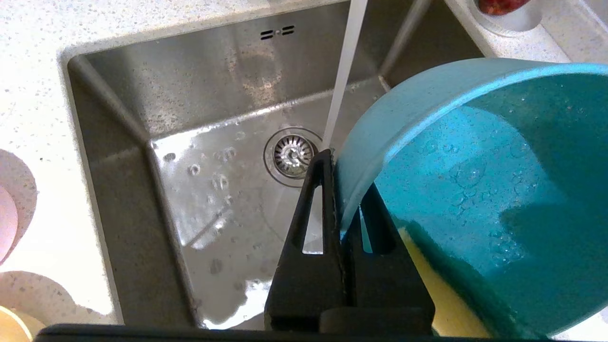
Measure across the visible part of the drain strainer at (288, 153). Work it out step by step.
True size ≈ 10.9 cm
Opposite edges: (276, 180), (300, 128)
Size in the image = √((300 − 276)² + (180 − 128)²) = 57 px
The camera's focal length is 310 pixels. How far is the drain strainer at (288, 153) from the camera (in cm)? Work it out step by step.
Distance from the camera = focal length × true size ÷ size in the image = 310 × 10.9 ÷ 57 = 59.3 cm
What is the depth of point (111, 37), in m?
0.357
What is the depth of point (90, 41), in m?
0.350
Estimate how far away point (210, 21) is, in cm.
38.1
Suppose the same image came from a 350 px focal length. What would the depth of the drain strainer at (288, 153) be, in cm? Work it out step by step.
Distance from the camera = focal length × true size ÷ size in the image = 350 × 10.9 ÷ 57 = 66.9 cm
